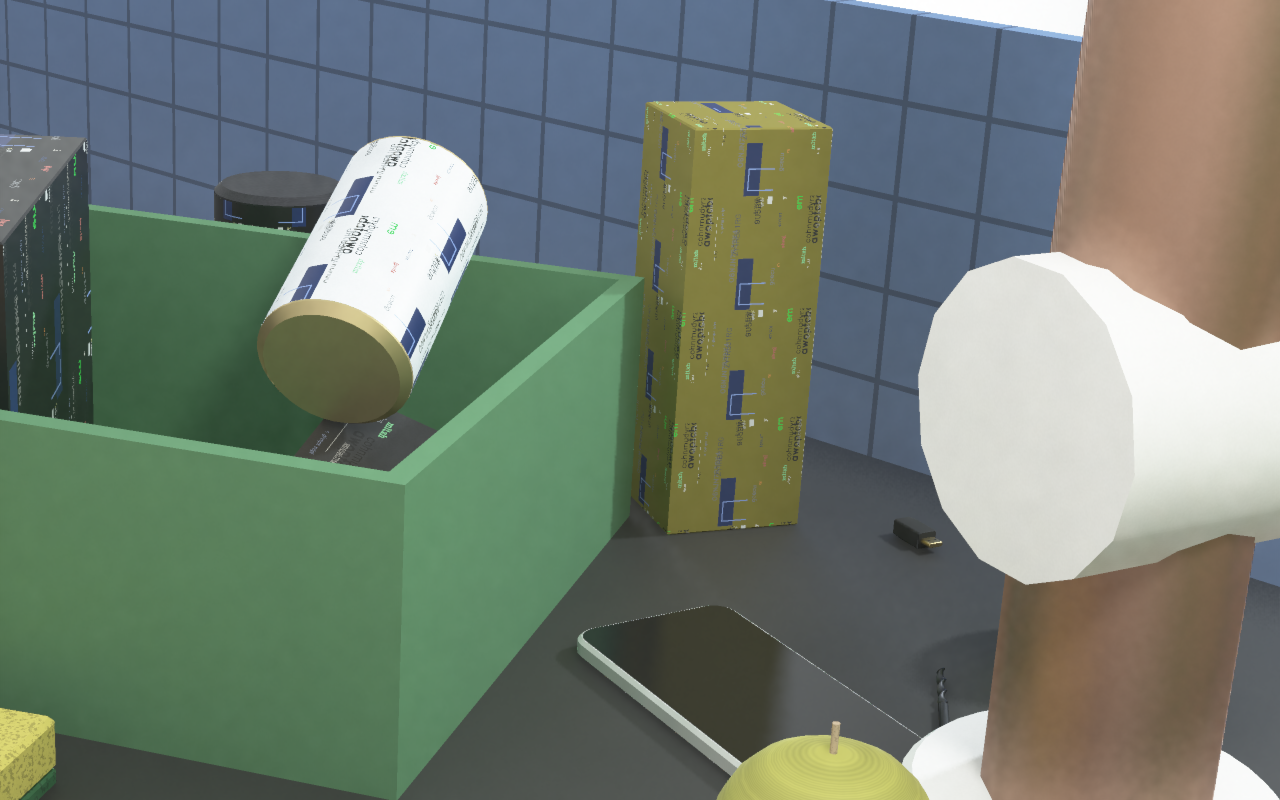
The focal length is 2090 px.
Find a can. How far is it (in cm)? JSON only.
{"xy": [374, 281], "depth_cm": 84.0}
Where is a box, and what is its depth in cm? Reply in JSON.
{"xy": [727, 310], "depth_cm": 96.8}
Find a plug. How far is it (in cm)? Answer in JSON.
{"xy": [915, 533], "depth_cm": 99.7}
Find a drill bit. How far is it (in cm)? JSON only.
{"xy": [941, 699], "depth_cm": 83.9}
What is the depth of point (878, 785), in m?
0.639
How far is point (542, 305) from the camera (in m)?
0.987
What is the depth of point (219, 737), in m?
0.754
